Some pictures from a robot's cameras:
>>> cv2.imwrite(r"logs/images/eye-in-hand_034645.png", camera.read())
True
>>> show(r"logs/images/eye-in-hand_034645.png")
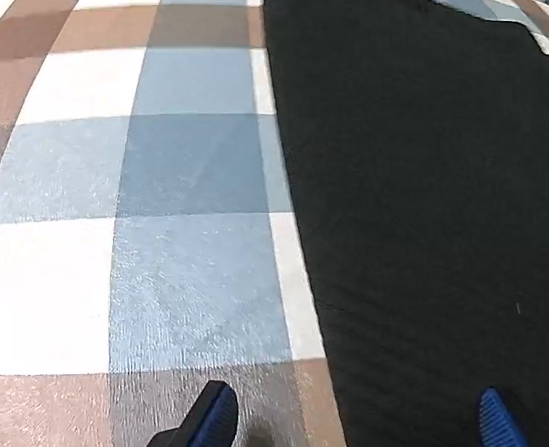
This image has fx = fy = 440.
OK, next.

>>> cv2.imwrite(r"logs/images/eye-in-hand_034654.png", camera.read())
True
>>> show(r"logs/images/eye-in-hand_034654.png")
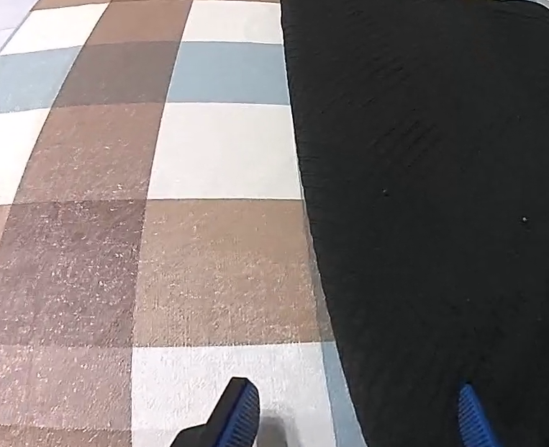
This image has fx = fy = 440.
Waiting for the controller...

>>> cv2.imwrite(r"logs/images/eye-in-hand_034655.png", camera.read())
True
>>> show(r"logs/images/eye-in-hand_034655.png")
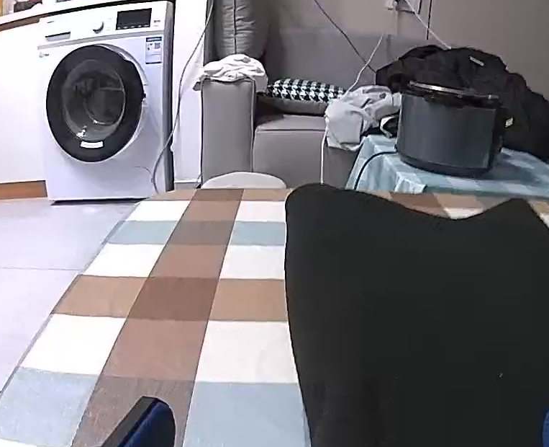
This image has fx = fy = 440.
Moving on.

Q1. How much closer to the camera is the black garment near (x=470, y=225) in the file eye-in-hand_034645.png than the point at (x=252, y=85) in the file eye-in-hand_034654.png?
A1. 47 millimetres.

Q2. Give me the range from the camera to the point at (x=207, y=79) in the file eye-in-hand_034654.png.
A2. 245 millimetres.

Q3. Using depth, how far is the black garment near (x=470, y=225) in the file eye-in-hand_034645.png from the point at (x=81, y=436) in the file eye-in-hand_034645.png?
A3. 188 millimetres.

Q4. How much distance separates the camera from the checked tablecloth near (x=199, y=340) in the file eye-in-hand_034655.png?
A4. 306 millimetres.

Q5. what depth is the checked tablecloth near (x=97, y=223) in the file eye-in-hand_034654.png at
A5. 179 millimetres.

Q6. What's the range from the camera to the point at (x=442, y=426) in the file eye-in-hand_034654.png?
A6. 133 millimetres.

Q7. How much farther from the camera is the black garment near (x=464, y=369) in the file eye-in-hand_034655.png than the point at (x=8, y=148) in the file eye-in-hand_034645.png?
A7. 45 millimetres.

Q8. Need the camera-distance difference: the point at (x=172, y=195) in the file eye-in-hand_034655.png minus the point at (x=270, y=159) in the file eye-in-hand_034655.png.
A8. -1169 millimetres.

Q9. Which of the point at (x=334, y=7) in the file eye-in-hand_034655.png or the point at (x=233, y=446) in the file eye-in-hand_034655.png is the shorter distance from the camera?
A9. The point at (x=233, y=446) in the file eye-in-hand_034655.png.

